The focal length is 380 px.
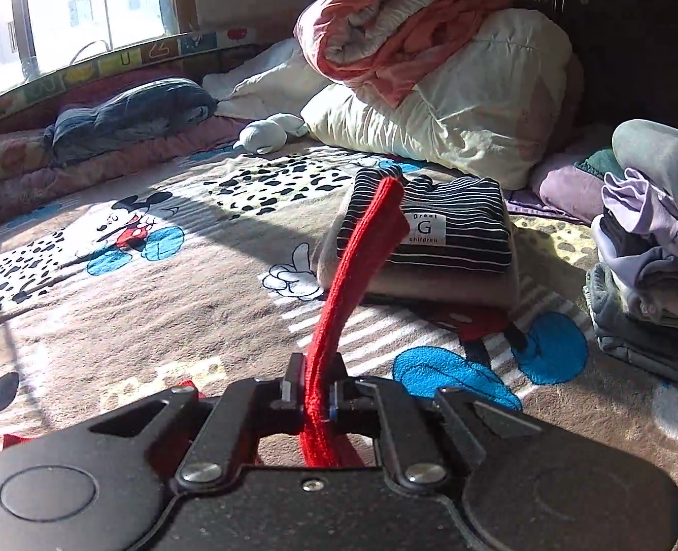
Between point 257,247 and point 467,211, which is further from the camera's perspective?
point 257,247

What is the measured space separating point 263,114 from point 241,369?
972 mm

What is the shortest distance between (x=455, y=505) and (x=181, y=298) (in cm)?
45.2

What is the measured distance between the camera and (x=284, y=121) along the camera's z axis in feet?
3.173

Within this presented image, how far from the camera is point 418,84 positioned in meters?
0.685

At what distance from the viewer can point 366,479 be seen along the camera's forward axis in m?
0.061

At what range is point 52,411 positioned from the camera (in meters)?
0.296

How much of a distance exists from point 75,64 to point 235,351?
144.2cm

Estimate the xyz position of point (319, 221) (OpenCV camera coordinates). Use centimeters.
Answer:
(-2.9, -8.4, 58.8)

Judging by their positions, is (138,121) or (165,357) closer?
(165,357)

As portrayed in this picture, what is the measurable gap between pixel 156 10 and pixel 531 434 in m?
1.833

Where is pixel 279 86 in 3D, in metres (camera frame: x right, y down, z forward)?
(-0.178, -0.588, 1.064)

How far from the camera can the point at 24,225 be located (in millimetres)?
749

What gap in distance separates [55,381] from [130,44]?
1.482 m

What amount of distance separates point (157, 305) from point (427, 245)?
0.330 m

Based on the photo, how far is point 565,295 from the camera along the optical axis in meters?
0.404

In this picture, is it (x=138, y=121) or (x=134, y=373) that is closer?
(x=134, y=373)

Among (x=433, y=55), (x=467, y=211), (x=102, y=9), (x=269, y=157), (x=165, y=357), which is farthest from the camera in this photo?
(x=102, y=9)

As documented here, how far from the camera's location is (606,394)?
28.2 cm

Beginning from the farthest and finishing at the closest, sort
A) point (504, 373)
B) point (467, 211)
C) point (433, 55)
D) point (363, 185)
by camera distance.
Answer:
1. point (433, 55)
2. point (363, 185)
3. point (467, 211)
4. point (504, 373)

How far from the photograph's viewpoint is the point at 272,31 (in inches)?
55.58

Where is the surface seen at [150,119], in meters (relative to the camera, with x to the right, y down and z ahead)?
(-0.574, -0.486, 0.996)

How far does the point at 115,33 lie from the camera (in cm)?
113.0
